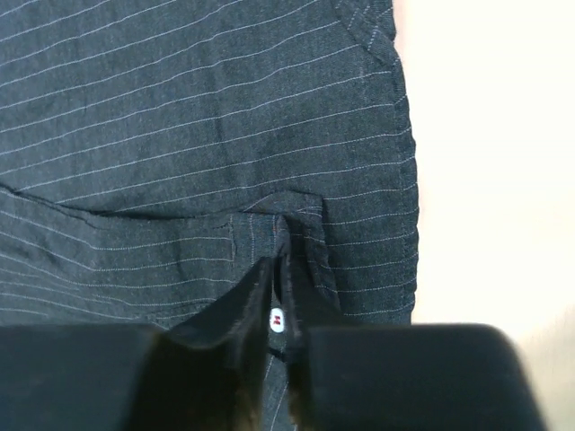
what depth is the surface at (552,14) at
Use a full sentence.
Answer:
The estimated depth of the surface at (552,14) from the camera is 13.4 cm.
What's the spatial distance between the surface at (225,150) and the surface at (552,14)? Use a full sentence.
Answer:
The surface at (225,150) and the surface at (552,14) sit about 14.2 cm from each other.
is the surface at (403,251) closer than 20 cm to the camera
Answer:
Yes.
